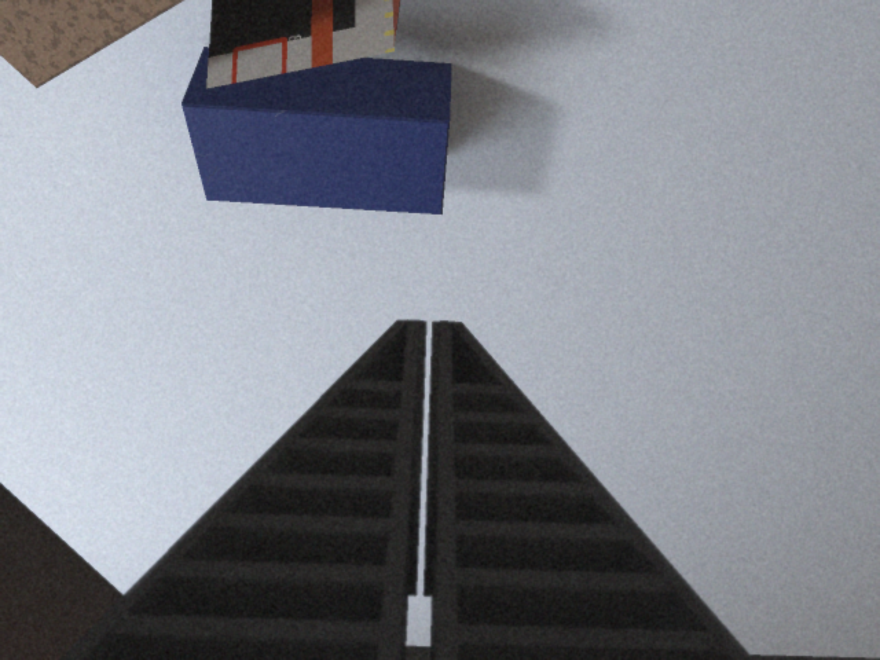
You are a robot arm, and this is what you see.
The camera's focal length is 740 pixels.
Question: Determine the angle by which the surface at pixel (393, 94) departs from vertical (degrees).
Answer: 0

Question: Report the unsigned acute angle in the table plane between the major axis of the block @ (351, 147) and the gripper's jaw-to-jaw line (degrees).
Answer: 1

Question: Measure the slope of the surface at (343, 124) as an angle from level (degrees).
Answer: 1

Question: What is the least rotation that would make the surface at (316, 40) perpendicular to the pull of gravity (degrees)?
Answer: 70

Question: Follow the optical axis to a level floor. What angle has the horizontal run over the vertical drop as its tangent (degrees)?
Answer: 52

